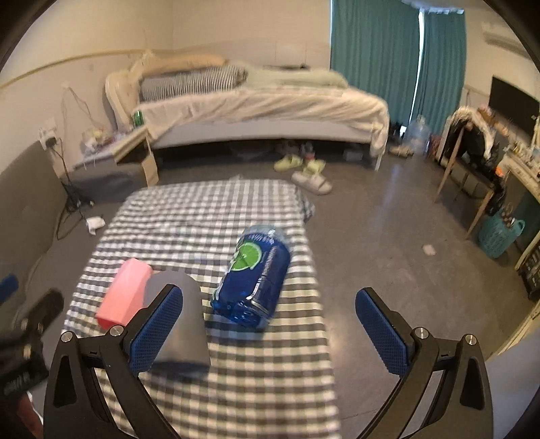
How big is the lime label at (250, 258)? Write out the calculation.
Actual span ≈ 2.9 cm
Opposite edges: (234, 254), (260, 261)
Span in pixels = √((260 − 234)² + (261 − 254)²) = 27 px
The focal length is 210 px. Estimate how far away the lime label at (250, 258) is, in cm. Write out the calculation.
Depth = focal length × actual span ÷ span in pixels = 210 × 2.9 ÷ 27 = 22.6 cm
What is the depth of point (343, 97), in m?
1.214
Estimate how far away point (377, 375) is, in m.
0.530
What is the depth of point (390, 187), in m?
1.384
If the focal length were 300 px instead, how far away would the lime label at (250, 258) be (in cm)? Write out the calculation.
Depth = focal length × actual span ÷ span in pixels = 300 × 2.9 ÷ 27 = 32.2 cm
